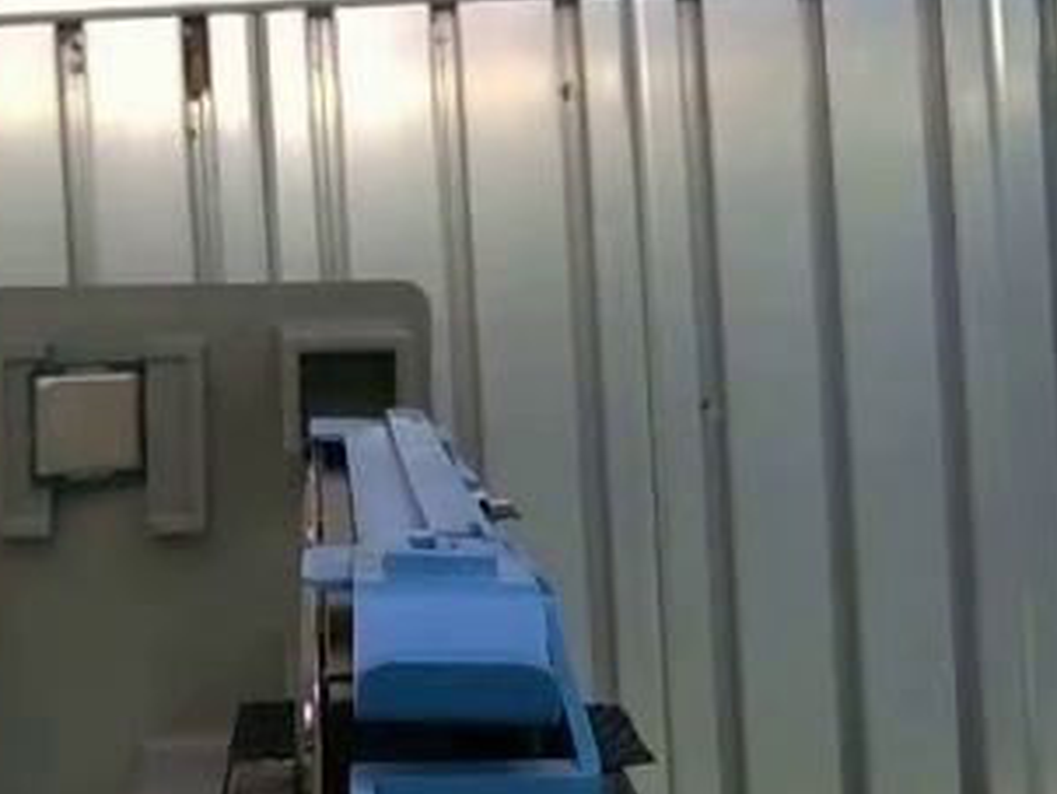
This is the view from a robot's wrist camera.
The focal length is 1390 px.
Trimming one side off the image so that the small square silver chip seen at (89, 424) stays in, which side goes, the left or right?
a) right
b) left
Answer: a)
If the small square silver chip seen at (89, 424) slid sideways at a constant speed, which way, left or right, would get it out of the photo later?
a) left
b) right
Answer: b)
